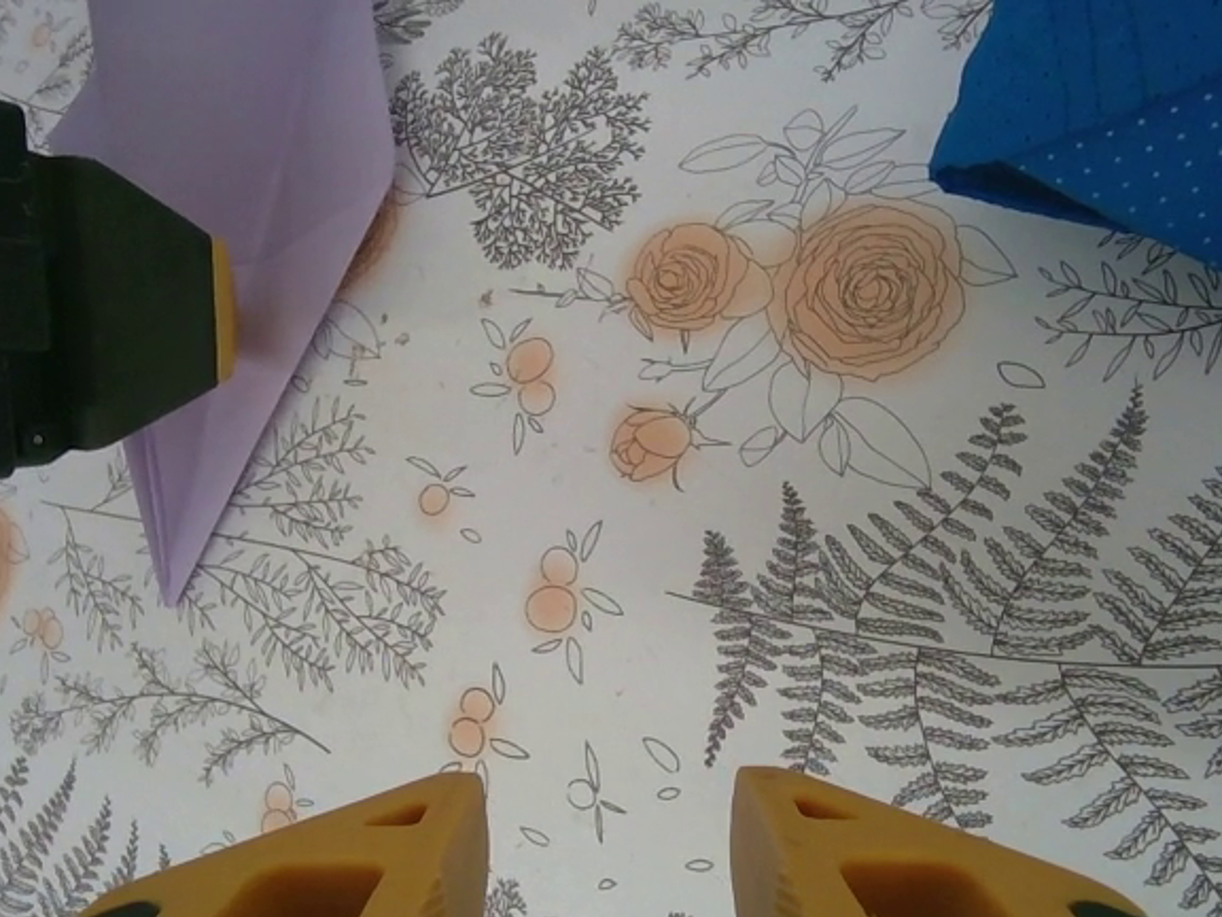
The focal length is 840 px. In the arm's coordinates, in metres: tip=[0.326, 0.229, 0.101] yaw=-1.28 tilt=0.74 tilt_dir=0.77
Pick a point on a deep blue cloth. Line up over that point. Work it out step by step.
Deep blue cloth: pixel (1123, 115)
Going straight down, the gripper lands at: (773, 745)
Offset right in the image ≈ 0.068 m
Offset up in the image ≈ 0.100 m
Image right, in the arm's axes = (cos(yaw), sin(yaw)) = (cos(-1.28), sin(-1.28)) = (0.287, -0.958)
Image up, in the arm's axes = (-sin(yaw), cos(yaw)) = (0.958, 0.287)
Move = offset right · image right + offset up · image up = 0.068 · (0.287, -0.958) + 0.100 · (0.958, 0.287) = (0.115, -0.036) m
Target = tip + move = (0.326, 0.229) + (0.115, -0.036) = (0.441, 0.193) m
Distance to move = √(0.115² + (-0.036)²) = 0.121 m
Lined up before moving (within 0.02 m)? 0.121 ≥ 0.02, so no
